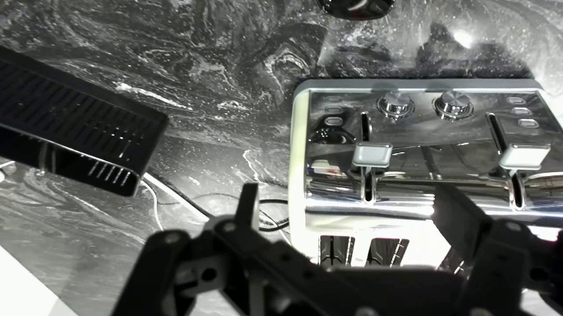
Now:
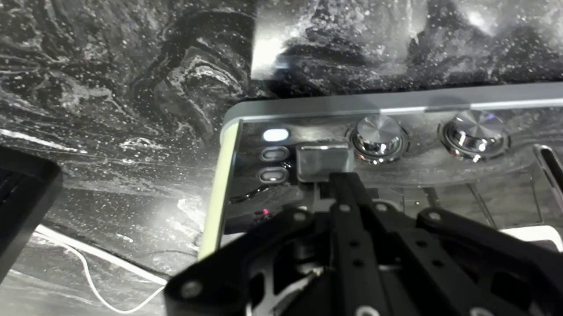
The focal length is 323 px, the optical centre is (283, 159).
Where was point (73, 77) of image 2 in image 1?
[203, 56]
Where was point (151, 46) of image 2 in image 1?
[259, 40]
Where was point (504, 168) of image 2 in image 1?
[467, 124]
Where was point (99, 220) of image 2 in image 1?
[180, 164]
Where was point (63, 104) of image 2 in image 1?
[189, 74]
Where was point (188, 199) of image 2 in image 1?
[252, 150]
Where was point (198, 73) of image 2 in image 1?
[284, 59]
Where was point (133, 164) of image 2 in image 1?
[221, 120]
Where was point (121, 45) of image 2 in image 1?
[241, 39]
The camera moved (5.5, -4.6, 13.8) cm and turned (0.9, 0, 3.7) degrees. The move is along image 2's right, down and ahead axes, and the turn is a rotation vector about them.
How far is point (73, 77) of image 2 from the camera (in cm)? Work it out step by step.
Same point in image 1: (203, 56)
Lens distortion: small
Without the rotation = (203, 56) rotated by (-0.9, 0, -3.7) degrees = (197, 67)
Disparity in x = 197 - 73 = 124 px
Pixels from centre = 197 - 283 = -86 px
Depth = (focal length · move right - pixels from centre · move ahead) / disparity = (323 · 5.5 - (-86) · 13.8) / 124 = (1776.5 - (-1186.8)) / 124 = 2963.3 / 124 = 23.9 cm
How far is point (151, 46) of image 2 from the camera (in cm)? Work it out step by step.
Same point in image 1: (259, 40)
Lens distortion: small
Without the rotation = (259, 40) rotated by (-0.9, 0, -3.7) degrees = (252, 48)
Disparity in x = 252 - 151 = 101 px
Pixels from centre = 252 - 283 = -31 px
Depth = (focal length · move right - pixels from centre · move ahead) / disparity = (323 · 5.5 - (-31) · 13.8) / 101 = (1776.5 - (-427.8)) / 101 = 2204.3 / 101 = 21.8 cm
